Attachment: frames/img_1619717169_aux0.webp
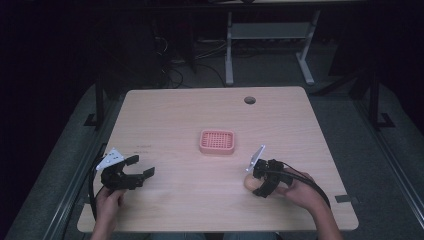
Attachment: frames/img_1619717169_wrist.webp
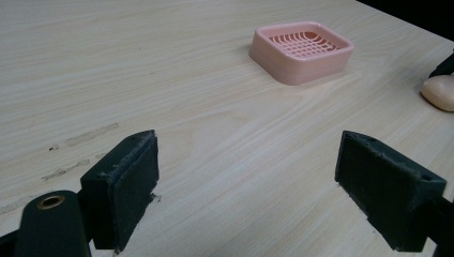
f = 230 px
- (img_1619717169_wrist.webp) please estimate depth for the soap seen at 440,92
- 0.287 meters.
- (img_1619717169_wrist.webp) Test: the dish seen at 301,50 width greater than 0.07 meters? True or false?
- True.
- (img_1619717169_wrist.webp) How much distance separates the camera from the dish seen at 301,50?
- 0.303 meters.
